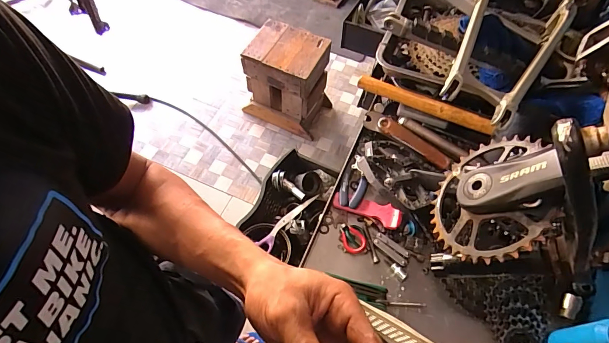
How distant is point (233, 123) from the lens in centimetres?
173.8

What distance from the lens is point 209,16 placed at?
2071mm

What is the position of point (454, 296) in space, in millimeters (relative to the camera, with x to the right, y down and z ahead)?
(233, 194, 547)

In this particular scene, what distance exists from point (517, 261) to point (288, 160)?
468 millimetres

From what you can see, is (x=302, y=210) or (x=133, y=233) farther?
(x=302, y=210)

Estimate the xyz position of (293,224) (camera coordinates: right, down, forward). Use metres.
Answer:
(-0.020, 0.099, 0.659)

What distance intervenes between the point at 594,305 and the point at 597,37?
510mm

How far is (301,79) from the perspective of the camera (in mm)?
1379

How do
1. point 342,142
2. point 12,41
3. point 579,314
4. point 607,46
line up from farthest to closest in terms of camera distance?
1. point 342,142
2. point 579,314
3. point 12,41
4. point 607,46

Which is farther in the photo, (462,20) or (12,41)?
(462,20)

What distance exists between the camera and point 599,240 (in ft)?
1.801

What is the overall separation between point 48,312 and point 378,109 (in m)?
0.633

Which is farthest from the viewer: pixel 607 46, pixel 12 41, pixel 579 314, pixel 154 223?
pixel 579 314

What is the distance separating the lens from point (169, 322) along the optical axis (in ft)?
1.269

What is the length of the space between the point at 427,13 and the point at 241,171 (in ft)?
3.462

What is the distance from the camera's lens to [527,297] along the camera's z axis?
52.9 centimetres

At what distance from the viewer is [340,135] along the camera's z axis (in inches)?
68.37

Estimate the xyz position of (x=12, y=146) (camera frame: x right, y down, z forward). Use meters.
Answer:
(-0.176, -0.015, 0.212)

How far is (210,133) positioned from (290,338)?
1542mm

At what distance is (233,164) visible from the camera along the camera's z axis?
5.347 feet

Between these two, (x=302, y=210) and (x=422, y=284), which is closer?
(x=422, y=284)

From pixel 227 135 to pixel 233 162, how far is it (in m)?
0.152

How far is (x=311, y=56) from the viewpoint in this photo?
55.19 inches
